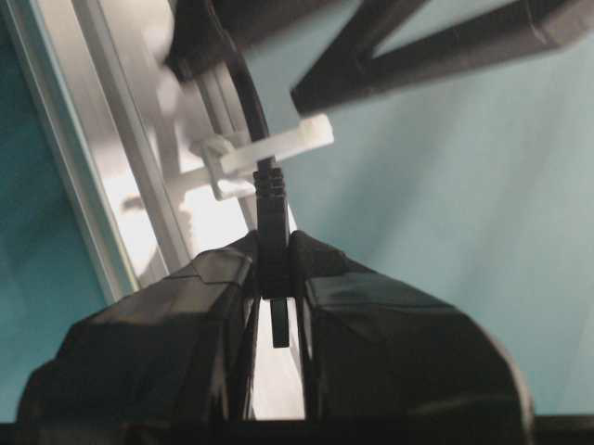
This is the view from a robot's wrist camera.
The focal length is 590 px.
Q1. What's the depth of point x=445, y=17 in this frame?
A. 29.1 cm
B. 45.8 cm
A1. A. 29.1 cm

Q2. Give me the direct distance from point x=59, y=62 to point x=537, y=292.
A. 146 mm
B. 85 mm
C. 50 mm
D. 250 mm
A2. D. 250 mm

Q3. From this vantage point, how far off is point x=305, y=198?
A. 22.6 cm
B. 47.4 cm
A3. A. 22.6 cm

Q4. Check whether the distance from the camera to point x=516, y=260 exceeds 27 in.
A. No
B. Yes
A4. A. No

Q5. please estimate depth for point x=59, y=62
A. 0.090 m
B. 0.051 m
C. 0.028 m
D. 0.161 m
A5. D. 0.161 m

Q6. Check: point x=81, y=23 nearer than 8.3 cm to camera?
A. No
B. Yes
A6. A. No

